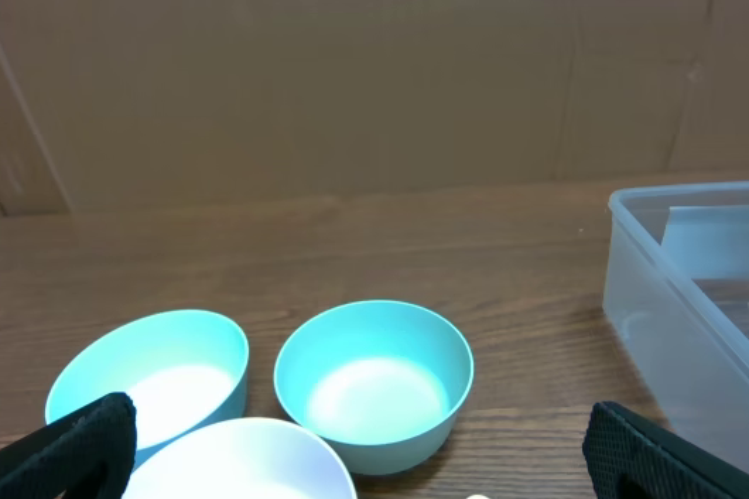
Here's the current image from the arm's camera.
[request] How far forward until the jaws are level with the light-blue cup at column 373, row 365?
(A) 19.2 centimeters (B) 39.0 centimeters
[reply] (A) 19.2 centimeters
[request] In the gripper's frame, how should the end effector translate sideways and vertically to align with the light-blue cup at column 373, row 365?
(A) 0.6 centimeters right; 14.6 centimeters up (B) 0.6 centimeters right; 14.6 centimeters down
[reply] (B) 0.6 centimeters right; 14.6 centimeters down
